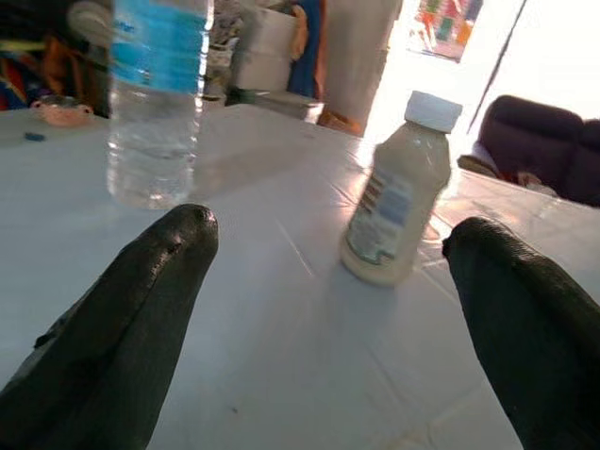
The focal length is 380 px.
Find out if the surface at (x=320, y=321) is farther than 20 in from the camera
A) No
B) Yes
A)
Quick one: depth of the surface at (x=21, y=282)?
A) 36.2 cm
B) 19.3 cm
B)
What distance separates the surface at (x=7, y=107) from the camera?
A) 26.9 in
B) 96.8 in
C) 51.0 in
C)
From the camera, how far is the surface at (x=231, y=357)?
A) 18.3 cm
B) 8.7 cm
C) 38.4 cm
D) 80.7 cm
A)
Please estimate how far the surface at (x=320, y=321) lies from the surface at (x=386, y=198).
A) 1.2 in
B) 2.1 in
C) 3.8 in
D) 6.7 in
C)
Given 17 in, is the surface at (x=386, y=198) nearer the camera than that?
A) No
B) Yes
B)
